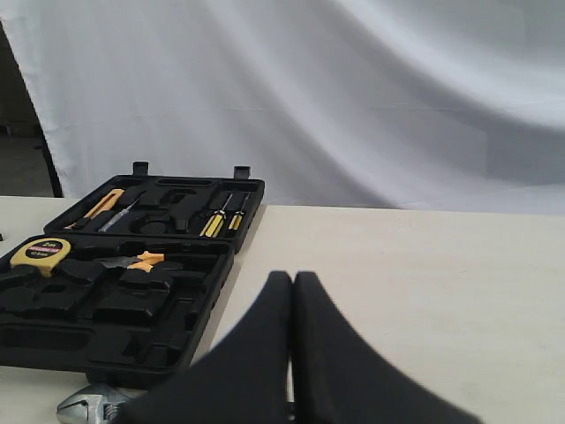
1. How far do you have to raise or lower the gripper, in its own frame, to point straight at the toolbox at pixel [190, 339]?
You'd move 7.6 in down.
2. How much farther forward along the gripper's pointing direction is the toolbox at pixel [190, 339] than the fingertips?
I'd say 9.1 in.
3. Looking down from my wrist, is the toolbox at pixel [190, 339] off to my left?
Yes
